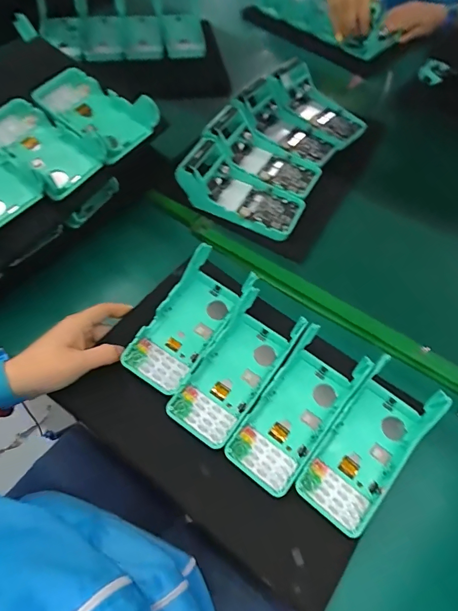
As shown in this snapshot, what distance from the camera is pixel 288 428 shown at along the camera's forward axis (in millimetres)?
431

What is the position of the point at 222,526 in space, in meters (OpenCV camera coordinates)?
(-0.006, 0.215, 0.388)

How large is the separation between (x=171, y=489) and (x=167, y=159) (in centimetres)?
44.8

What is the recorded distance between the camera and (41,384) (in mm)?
406

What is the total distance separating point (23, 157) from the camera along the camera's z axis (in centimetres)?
48.0

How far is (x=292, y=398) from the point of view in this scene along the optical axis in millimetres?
447

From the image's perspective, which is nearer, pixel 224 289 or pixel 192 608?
pixel 192 608

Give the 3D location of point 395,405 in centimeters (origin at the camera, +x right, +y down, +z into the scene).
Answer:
(18.8, 11.3, 44.9)

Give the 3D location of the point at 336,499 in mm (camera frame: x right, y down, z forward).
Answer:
(107, 193, 396)

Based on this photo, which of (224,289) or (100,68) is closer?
(224,289)

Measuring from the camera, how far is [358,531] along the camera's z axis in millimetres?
379

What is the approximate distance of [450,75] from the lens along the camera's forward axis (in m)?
0.751

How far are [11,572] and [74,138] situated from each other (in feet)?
1.452

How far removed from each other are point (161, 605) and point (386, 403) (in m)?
0.302

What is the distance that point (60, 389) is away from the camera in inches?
16.37

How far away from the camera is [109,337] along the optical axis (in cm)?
46.0

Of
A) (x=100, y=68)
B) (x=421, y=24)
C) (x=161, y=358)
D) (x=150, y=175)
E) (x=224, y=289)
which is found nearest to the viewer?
(x=161, y=358)

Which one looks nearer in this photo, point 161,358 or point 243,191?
point 161,358

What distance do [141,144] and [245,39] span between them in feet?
1.783

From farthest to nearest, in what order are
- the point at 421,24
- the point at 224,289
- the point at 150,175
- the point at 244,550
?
the point at 421,24 → the point at 150,175 → the point at 224,289 → the point at 244,550

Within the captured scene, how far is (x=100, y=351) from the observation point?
426mm

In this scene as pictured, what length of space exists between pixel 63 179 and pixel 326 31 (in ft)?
2.593

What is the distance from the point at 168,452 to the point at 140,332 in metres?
0.133
